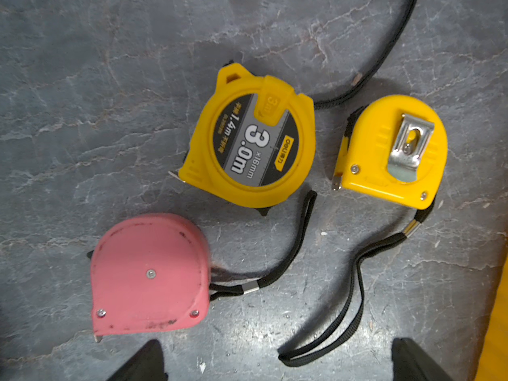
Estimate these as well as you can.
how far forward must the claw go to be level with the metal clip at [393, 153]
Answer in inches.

3.1in

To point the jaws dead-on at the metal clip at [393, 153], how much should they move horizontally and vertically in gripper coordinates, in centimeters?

right: 6.3cm, up: 4.6cm

